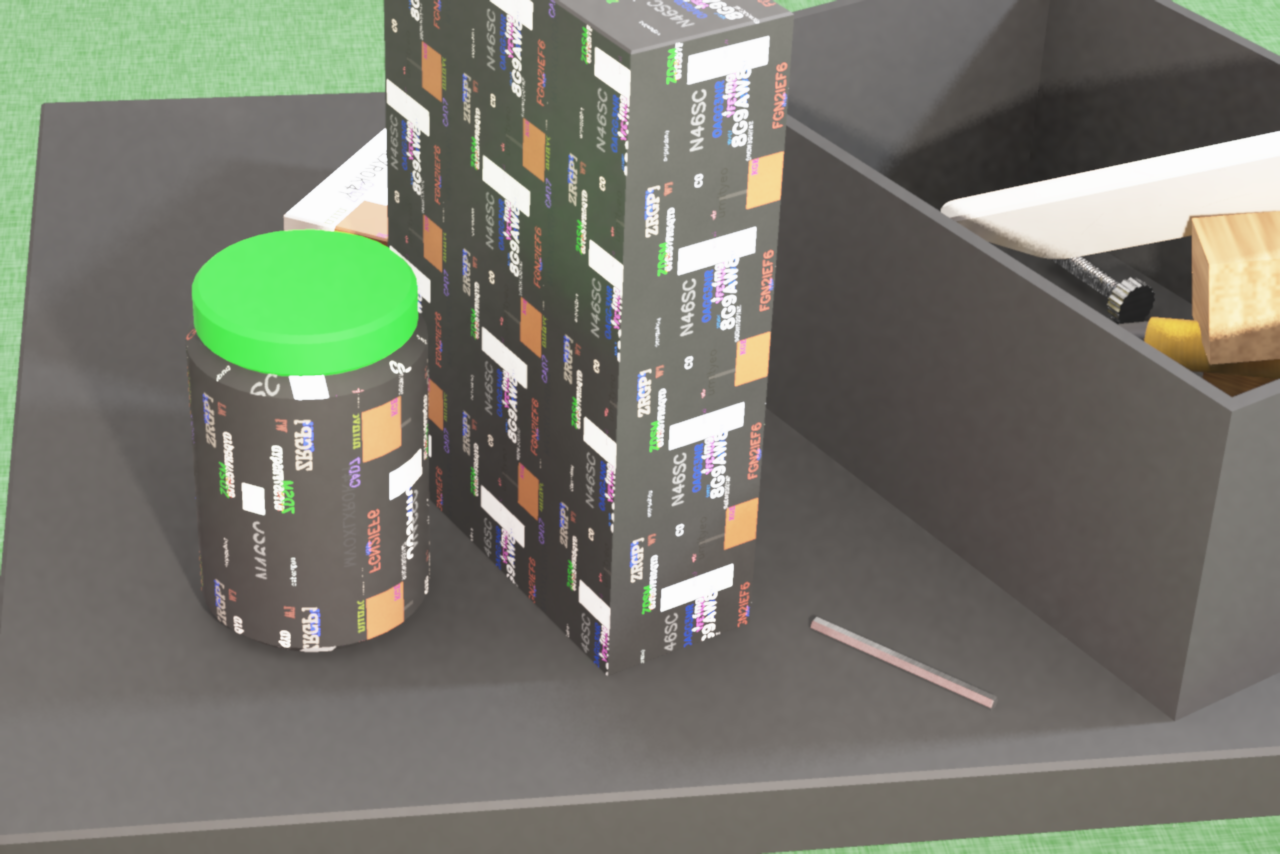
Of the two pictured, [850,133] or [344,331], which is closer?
[344,331]

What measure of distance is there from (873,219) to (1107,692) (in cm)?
18.2

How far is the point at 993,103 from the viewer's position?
1128 mm

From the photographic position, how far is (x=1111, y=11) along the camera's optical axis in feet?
3.57

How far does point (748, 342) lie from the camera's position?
0.84 meters

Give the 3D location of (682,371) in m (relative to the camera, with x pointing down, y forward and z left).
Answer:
(-0.017, 0.835, -0.013)

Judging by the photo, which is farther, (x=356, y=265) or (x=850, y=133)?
(x=850, y=133)

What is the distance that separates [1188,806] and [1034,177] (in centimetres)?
36.8

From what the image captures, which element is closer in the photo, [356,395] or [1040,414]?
[356,395]

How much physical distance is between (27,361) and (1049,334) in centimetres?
40.4

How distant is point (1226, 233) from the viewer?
94.3cm

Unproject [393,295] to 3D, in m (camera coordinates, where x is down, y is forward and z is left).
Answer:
(-0.041, 0.845, 0.078)

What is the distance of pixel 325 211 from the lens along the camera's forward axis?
1.01 meters

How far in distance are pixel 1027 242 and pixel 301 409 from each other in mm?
312

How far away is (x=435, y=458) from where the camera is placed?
951 millimetres

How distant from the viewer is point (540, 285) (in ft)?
2.78

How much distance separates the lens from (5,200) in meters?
2.50
